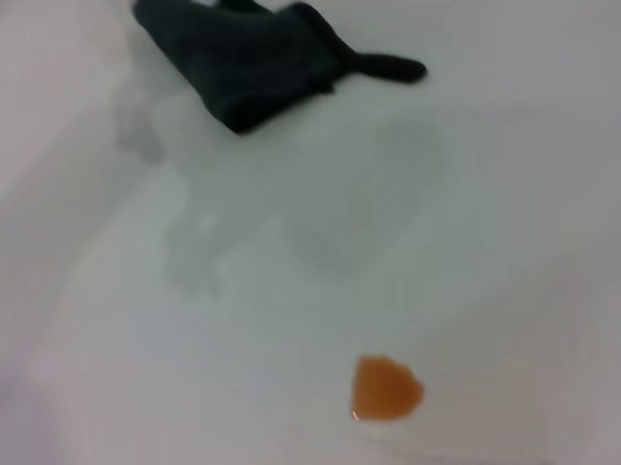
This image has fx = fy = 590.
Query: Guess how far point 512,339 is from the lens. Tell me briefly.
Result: The distance between the lens and point 512,339 is 27.5 cm.
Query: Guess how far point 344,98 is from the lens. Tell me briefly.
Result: The distance between the lens and point 344,98 is 35.1 cm.
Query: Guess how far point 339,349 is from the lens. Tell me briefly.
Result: The distance between the lens and point 339,349 is 28.6 cm.
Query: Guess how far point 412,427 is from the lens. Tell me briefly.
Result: The distance between the lens and point 412,427 is 26.5 cm.
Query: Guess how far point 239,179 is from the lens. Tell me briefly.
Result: The distance between the lens and point 239,179 is 33.8 cm.
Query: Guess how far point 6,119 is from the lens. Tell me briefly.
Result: The distance between the lens and point 6,119 is 39.1 cm.
